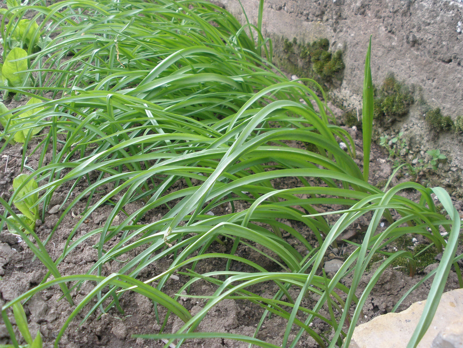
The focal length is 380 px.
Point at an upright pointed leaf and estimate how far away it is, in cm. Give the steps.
Pixel: (367, 112)
Opposite edges: (366, 180), (370, 36)
Span in pixels = sqrt((370 - 366)^2 + (180 - 36)^2) = 144 px
True span: about 20.3 cm
Depth = focal length * true span / span in pixels = 380 * 20.3 / 144 = 53.6 cm
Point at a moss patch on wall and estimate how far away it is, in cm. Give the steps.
Pixel: (309, 60)
Opposite edges: (275, 48), (341, 70)
Span in pixels = sqrt((341 - 275)^2 + (70 - 48)^2) = 70 px
True span: about 15.2 cm
Depth = focal length * true span / span in pixels = 380 * 15.2 / 70 = 82.5 cm
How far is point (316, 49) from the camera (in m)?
0.791
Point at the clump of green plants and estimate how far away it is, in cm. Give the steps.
Pixel: (24, 204)
Opposite edges: (22, 230), (27, 175)
Span in pixels = sqrt((27 - 22)^2 + (230 - 175)^2) = 55 px
True span: about 7.9 cm
Depth = focal length * true span / span in pixels = 380 * 7.9 / 55 = 54.6 cm
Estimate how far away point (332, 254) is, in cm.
56.4
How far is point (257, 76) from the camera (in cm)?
65.3
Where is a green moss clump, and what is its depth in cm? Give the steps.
Pixel: (391, 100)
Opposite edges: (383, 122), (398, 82)
Span in pixels = sqrt((398 - 383)^2 + (122 - 82)^2) = 43 px
True span: about 7.4 cm
Depth = focal length * true span / span in pixels = 380 * 7.4 / 43 = 65.4 cm
